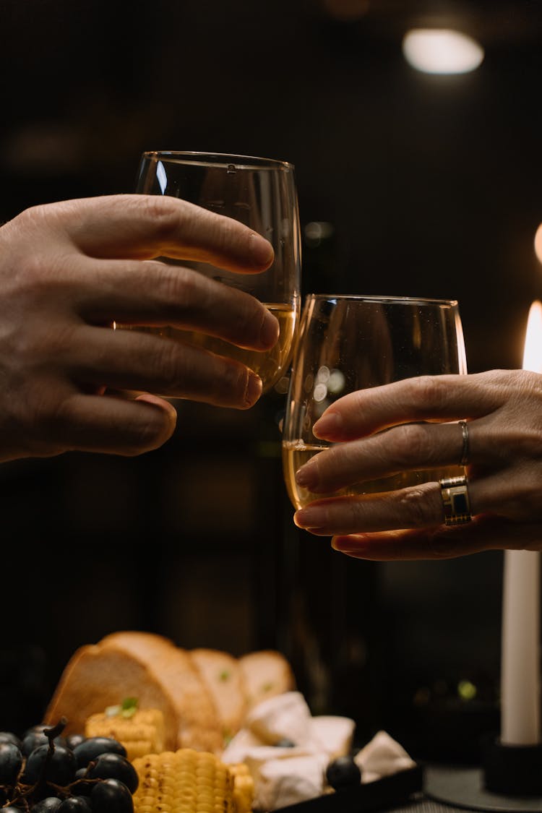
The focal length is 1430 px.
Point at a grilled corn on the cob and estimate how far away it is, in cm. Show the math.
Pixel: (130, 730)
Edges: (85, 723), (163, 735)
Span in pixels = sqrt((163 - 85)**2 + (735 - 723)**2) = 79 px
True span ~ 4.7 cm
Depth = focal length * true span / span in pixels = 1430 * 4.7 / 79 = 85.1 cm
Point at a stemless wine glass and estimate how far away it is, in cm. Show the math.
Pixel: (258, 212)
Edges: (210, 153), (283, 374)
Span in pixels = sqrt((283 - 210)**2 + (374 - 153)**2) = 233 px
True span ~ 10.7 cm
Depth = focal length * true span / span in pixels = 1430 * 10.7 / 233 = 65.7 cm
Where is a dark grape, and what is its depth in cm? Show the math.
Pixel: (50, 766)
Edges: (24, 768), (75, 762)
Span in pixels = sqrt((75 - 24)**2 + (768 - 762)**2) = 51 px
True span ~ 2.6 cm
Depth = focal length * true span / span in pixels = 1430 * 2.6 / 51 = 72.9 cm
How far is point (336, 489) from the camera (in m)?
0.68
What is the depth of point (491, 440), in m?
0.66
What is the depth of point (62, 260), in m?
0.60
